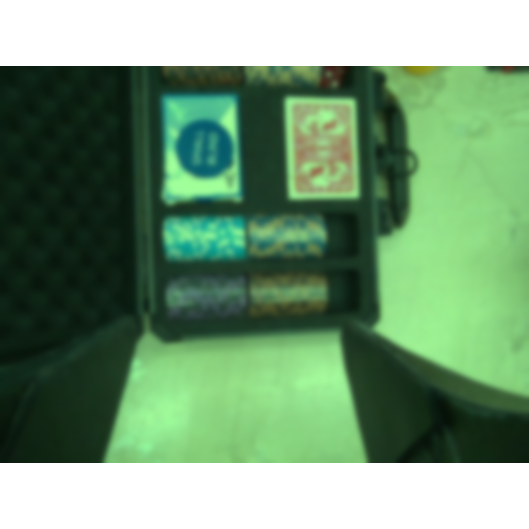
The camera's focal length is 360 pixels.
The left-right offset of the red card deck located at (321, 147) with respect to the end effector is 6.6 centimeters to the right.
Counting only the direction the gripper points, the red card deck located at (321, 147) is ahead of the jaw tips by 21.0 centimeters.
